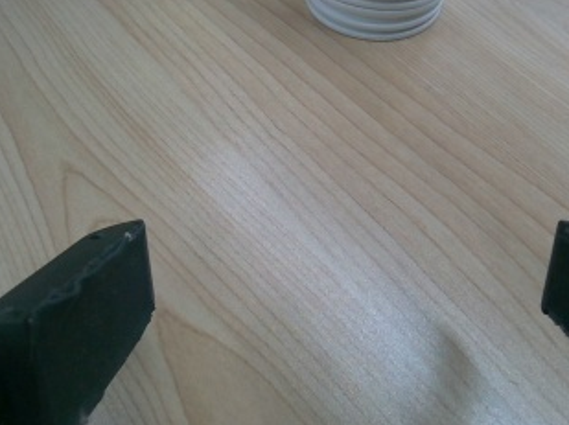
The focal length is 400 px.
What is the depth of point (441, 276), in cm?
13.3
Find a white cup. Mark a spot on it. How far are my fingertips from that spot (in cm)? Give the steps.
Where the fingertips would meet: pixel (342, 232), depth ≈ 11.2 cm
White cup: pixel (369, 13), depth ≈ 18.2 cm
Forward = object depth − fingertip depth = 18.2 − 11.2 = 7.0 cm
Right of the fingertips ≈ 1.8 cm
Down from the fingertips ≈ -9.6 cm
Total distance = √(forward² + right² + down²) = √(7.0² + 1.8² + (-9.6)²) = 12.0 cm
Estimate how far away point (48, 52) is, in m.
0.185
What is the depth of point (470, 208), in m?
0.147
